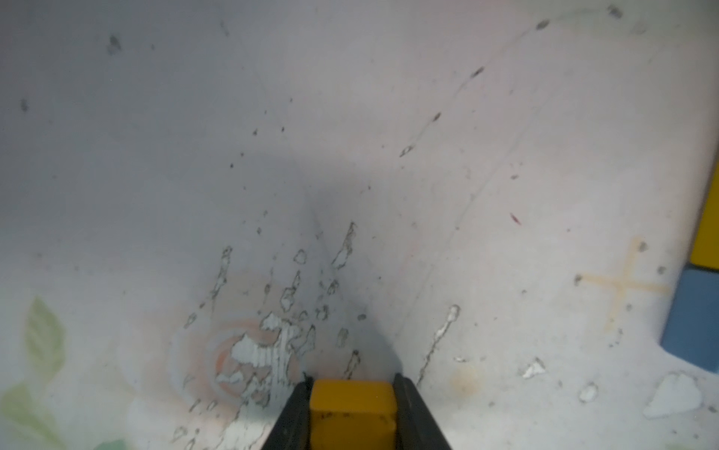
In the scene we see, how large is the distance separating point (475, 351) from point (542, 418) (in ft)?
0.124

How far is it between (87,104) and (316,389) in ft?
0.380

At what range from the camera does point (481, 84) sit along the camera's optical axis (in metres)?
0.079

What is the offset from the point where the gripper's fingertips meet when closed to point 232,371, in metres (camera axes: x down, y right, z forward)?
(-0.004, -0.046, 0.001)

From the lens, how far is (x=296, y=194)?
0.085 metres

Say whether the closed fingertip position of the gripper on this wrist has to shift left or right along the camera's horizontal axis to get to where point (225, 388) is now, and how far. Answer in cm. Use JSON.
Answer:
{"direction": "left", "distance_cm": 4.9}

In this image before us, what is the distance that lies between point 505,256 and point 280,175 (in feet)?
0.267

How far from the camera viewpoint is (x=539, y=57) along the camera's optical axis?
0.253 feet

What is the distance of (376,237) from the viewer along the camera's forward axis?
0.285 ft

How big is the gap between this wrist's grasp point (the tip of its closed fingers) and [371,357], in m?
0.012

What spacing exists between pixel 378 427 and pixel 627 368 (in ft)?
0.311

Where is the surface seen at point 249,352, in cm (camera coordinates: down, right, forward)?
(4.0, -3.8, 9.4)

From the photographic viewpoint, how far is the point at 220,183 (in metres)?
0.085

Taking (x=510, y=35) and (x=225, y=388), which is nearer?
(x=510, y=35)

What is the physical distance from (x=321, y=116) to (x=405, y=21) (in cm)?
3.7

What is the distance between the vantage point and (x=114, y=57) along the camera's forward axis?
0.080 m

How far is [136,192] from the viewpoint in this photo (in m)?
0.086

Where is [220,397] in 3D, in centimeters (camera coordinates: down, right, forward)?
(5.7, -5.1, 9.8)

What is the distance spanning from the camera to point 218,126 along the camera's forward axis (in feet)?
0.271

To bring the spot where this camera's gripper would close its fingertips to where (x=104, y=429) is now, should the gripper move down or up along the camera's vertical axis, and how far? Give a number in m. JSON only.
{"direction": "down", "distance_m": 0.021}

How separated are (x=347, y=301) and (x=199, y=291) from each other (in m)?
0.054

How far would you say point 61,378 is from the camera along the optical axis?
0.098 m

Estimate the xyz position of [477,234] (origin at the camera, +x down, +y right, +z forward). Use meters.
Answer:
(-0.001, 0.043, 0.086)
